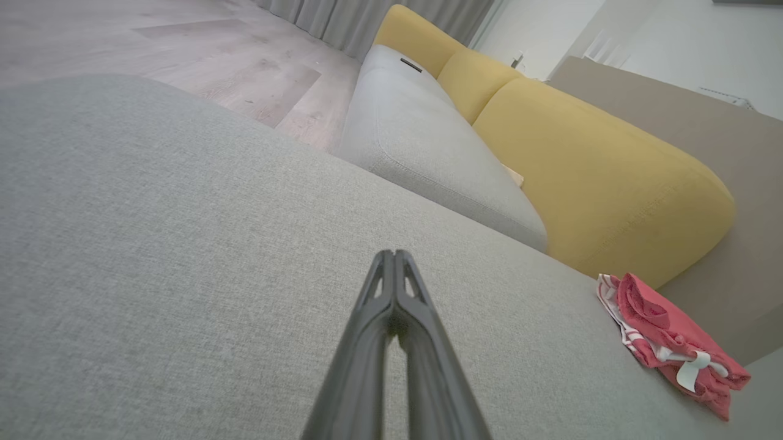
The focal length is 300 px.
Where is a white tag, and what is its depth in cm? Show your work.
Location: (689, 370)
Endpoints: (683, 388), (701, 351)
Size in the image = √((701 - 683)² + (388 - 351)²) = 41 px
Physical size ≈ 5.2 cm
Depth = focal length · physical size / size in the image = 300 · 5.2 / 41 = 38.0 cm
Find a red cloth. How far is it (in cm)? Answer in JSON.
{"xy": [653, 315], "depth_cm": 40.3}
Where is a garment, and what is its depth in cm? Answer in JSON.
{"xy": [670, 344], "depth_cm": 36.8}
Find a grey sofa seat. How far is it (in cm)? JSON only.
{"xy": [194, 233], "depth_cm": 20.3}
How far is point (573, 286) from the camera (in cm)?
47.3
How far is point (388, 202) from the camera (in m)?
0.376
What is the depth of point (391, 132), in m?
0.719
